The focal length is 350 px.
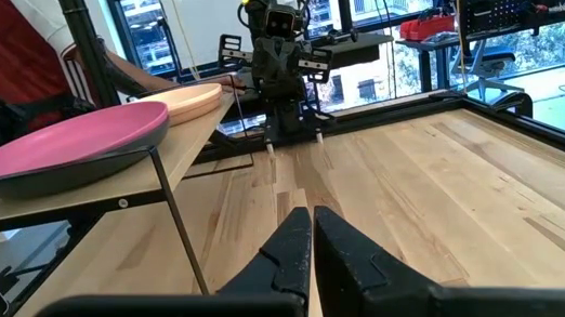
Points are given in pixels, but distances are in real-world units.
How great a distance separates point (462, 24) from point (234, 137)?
2.032m

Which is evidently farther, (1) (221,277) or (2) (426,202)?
(2) (426,202)

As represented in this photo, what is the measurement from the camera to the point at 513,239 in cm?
35.1

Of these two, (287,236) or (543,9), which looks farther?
(543,9)

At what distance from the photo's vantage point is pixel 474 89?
3475 millimetres

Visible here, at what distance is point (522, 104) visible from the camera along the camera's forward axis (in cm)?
64.0

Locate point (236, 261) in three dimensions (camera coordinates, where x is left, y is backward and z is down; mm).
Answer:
(54, -413, 121)

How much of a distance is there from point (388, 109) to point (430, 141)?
0.661 feet

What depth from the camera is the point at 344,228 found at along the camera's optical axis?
0.284ft

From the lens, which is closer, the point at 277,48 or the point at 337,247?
the point at 337,247

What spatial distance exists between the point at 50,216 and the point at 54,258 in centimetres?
26.5

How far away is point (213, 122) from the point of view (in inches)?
18.27

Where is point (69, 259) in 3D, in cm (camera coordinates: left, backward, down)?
(30.5, -49.4, 14.5)

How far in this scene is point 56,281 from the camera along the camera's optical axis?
1.461 feet

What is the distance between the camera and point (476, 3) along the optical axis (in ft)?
7.253

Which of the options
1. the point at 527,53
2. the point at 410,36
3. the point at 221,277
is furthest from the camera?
the point at 527,53

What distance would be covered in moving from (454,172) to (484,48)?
3011 millimetres

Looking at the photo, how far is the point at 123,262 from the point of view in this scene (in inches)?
17.96

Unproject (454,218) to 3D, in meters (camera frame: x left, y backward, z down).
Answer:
(-0.197, -0.405, 0.069)

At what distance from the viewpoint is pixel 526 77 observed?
11.775 ft

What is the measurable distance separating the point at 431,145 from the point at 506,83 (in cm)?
361.3

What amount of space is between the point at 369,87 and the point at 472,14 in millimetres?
1127

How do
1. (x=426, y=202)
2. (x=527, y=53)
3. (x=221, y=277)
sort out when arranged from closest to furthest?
(x=221, y=277), (x=426, y=202), (x=527, y=53)
